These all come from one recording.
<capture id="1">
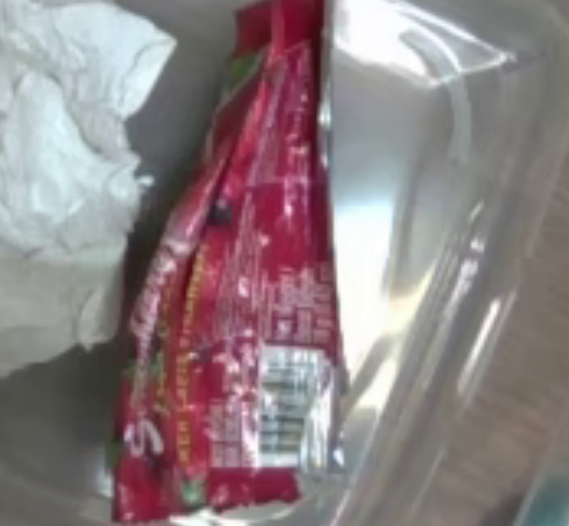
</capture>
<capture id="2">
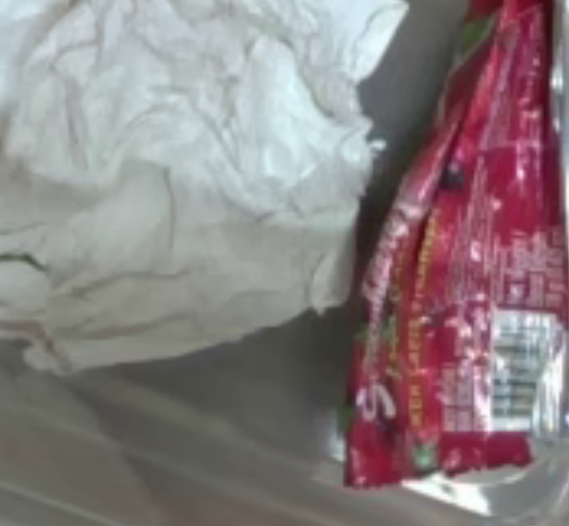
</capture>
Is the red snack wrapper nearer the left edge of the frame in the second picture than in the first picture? no
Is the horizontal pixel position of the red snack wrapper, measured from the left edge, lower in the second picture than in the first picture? no
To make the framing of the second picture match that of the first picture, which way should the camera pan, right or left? right
